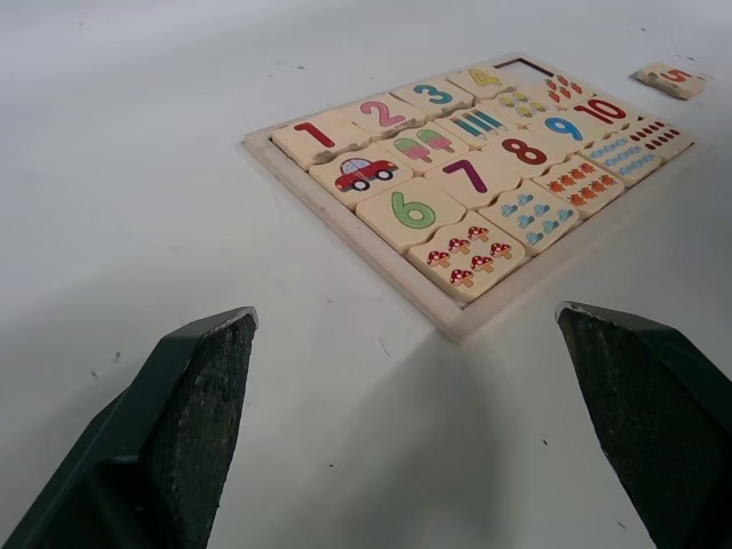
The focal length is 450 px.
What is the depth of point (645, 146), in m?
0.221
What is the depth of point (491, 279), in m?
0.151
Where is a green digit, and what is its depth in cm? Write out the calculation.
Pixel: (403, 211)
Opposite edges: (392, 204), (433, 223)
Apparent span = √((433 - 392)² + (223 - 204)²) = 45 px
Actual span ≈ 1.7 cm
Distance = focal length × actual span / apparent span = 450 × 1.7 / 45 = 17.0 cm
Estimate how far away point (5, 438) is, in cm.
10.3
